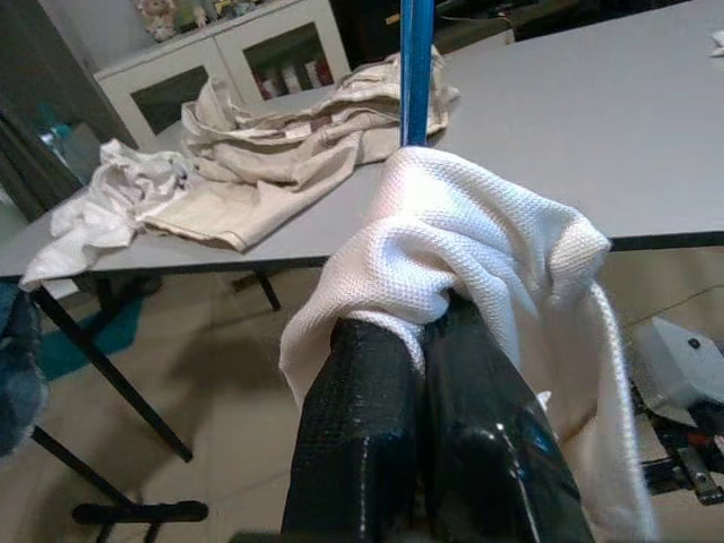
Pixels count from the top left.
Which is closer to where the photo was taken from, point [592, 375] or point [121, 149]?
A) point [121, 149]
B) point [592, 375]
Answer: B) point [592, 375]
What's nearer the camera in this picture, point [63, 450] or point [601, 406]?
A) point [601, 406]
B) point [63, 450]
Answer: A) point [601, 406]
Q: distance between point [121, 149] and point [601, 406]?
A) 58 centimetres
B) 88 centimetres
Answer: B) 88 centimetres
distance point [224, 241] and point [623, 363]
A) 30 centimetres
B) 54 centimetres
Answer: B) 54 centimetres
